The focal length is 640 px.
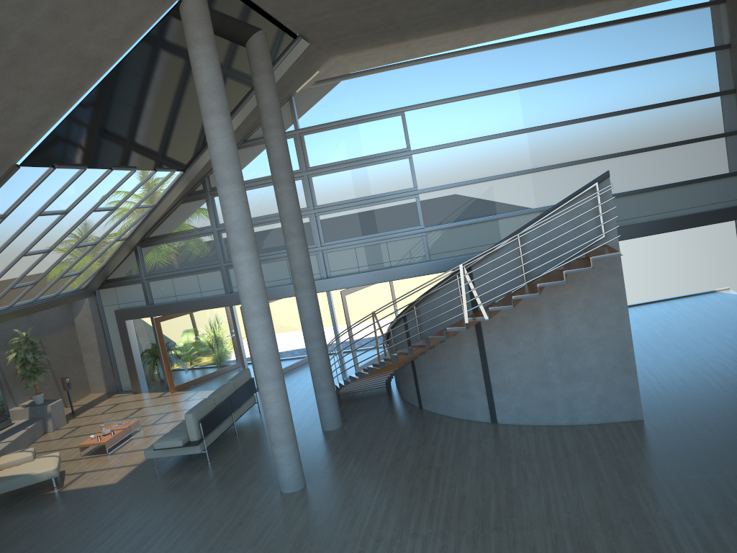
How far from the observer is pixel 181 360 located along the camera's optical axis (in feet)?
54.0

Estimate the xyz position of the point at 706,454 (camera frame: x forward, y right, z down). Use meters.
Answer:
(7.90, 4.18, 2.21)

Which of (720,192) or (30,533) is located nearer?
(30,533)

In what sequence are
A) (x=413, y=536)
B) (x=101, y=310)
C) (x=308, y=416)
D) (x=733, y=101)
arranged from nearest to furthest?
1. (x=413, y=536)
2. (x=308, y=416)
3. (x=733, y=101)
4. (x=101, y=310)

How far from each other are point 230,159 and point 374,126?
6.45 meters

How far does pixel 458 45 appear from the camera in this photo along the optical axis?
603 inches

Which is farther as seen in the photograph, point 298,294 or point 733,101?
point 733,101

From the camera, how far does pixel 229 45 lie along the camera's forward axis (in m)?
10.3

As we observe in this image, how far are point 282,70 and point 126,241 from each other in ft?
19.3

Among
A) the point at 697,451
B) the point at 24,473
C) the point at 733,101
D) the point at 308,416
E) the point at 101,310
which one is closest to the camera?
the point at 697,451

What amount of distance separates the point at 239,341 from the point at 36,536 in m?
7.17

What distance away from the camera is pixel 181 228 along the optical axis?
15870 millimetres

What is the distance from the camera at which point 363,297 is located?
1526 centimetres

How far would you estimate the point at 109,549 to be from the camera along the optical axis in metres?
8.35

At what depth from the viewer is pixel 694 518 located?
6.60 m

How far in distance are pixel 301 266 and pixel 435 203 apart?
4.67 metres

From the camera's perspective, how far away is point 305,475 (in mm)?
9534

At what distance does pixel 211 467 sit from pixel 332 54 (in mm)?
8859

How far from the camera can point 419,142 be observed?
1434 centimetres

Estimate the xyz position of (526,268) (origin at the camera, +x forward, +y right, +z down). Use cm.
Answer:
(942, 233, -12)

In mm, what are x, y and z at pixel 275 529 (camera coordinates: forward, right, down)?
(8039, -1174, 3186)

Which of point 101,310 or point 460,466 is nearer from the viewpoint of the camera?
point 460,466

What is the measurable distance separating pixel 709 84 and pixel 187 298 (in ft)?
43.2
